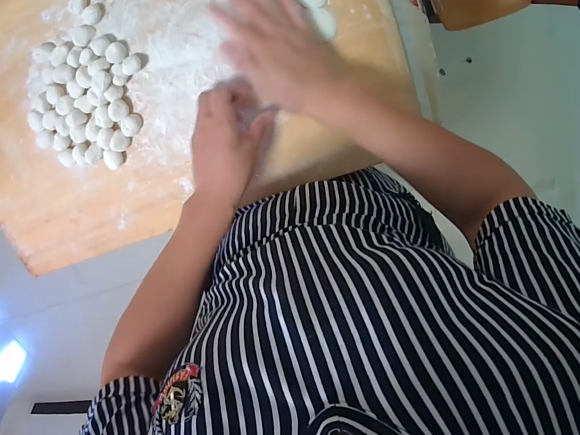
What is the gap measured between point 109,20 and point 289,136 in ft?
0.951

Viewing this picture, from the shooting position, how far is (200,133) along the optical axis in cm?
37.3

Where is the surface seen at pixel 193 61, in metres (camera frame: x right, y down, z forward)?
(-0.118, -0.199, 0.398)

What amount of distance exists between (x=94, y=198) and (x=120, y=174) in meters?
0.058

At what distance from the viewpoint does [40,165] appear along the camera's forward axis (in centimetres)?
41.7

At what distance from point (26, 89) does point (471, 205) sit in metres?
0.578

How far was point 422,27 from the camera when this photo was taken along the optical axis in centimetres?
44.2

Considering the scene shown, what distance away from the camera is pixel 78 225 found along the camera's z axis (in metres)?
0.466

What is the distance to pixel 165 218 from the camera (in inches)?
19.49

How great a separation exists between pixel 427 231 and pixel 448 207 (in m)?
0.085

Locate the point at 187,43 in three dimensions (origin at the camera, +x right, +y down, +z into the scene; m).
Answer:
(-0.123, -0.219, 0.385)

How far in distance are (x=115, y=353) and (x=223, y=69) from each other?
0.357 metres

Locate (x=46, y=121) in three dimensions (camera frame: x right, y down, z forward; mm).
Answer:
(-331, -135, 380)

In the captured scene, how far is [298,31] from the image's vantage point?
346mm

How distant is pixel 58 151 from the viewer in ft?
1.331

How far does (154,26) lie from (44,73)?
169 mm

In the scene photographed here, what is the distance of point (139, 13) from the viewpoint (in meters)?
0.356

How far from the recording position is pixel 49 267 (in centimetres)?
49.8
